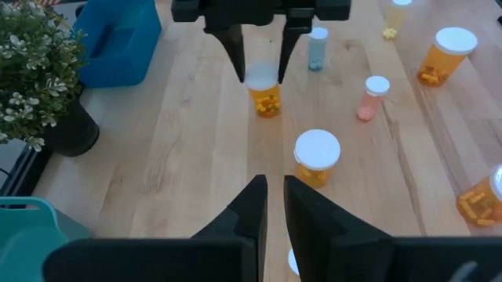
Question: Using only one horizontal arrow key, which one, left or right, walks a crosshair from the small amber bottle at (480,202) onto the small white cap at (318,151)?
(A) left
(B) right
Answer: A

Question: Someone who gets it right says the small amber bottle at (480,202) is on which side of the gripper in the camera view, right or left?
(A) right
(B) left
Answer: A

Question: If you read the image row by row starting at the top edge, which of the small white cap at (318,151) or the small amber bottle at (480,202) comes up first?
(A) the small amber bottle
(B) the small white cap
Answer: B

